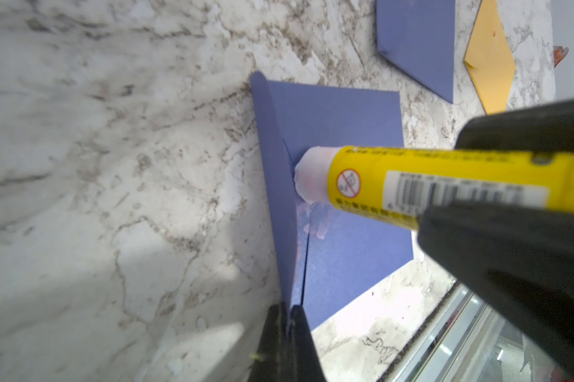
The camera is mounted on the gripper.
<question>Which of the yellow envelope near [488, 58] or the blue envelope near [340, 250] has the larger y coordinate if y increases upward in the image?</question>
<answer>the yellow envelope</answer>
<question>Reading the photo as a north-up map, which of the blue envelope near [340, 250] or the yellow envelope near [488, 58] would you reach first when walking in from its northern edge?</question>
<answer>the yellow envelope</answer>
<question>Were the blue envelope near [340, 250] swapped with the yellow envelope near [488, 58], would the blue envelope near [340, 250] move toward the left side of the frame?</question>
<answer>no</answer>
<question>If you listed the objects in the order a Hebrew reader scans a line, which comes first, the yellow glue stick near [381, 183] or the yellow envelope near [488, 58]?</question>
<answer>the yellow envelope</answer>
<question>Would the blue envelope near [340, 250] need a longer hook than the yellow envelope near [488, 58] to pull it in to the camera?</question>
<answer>no</answer>
